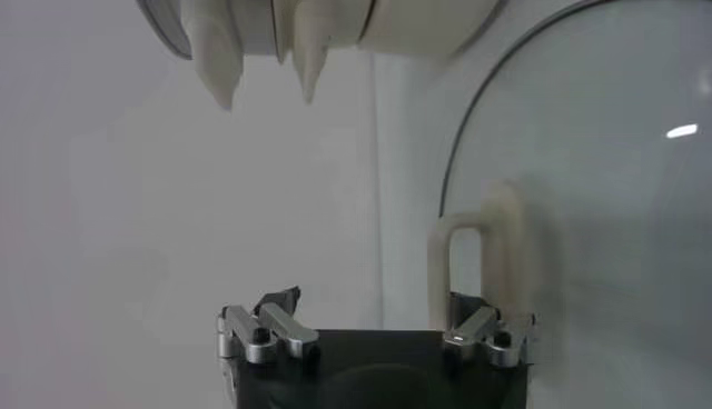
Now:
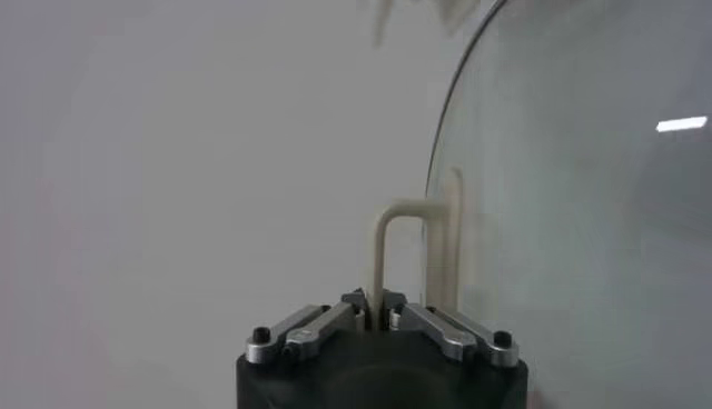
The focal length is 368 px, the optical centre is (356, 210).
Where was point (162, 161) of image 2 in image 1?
out of view
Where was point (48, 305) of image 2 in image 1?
out of view
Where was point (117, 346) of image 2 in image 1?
out of view
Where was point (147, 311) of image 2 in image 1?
out of view
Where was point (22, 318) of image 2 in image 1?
out of view
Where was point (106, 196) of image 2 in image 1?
out of view
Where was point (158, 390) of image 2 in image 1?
out of view
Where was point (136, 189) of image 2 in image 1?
out of view
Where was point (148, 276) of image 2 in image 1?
out of view
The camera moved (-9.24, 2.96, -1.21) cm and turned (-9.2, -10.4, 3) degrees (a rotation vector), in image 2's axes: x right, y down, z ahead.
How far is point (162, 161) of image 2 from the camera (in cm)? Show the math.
Same point in image 1: out of view, so can't triangulate
Depth by eye ≈ 54.5 cm
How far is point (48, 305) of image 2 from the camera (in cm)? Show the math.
Same point in image 1: out of view, so can't triangulate
Depth by eye ≈ 56.8 cm
